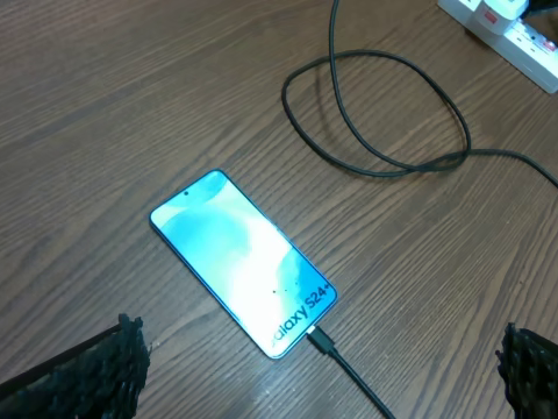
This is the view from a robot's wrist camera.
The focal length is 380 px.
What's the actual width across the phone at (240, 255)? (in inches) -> It measures about 2.9 in.
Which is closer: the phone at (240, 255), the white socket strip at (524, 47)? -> The phone is nearer.
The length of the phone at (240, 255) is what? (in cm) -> 15.6 cm.
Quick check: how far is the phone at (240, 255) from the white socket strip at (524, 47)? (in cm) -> Around 45.1 cm.
